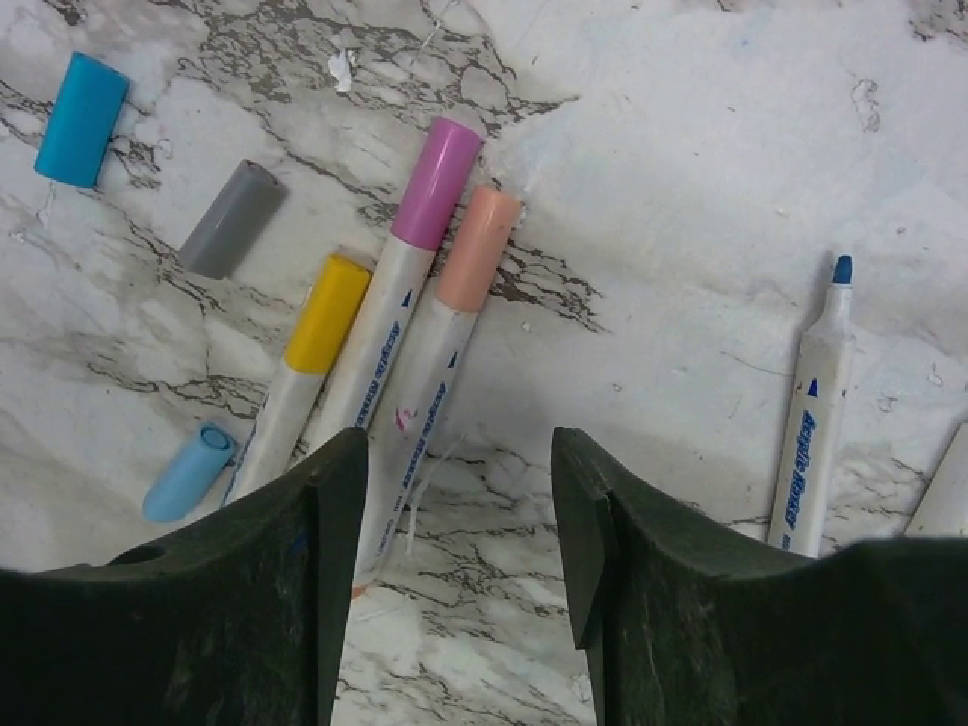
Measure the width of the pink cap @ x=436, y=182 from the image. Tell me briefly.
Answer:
Roughly 1.2 cm.
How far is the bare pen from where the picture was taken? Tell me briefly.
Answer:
It's about 15.2 cm away.
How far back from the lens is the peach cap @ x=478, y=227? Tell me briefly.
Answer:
14.4 cm.
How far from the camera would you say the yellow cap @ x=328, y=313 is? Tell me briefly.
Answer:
Estimated at 15.3 cm.
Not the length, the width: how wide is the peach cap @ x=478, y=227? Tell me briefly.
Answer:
About 1.2 cm, judging by the image.
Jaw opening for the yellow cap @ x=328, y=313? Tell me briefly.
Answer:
Roughly 1.3 cm.
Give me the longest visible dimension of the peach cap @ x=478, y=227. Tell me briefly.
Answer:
Best guess, 3.0 cm.
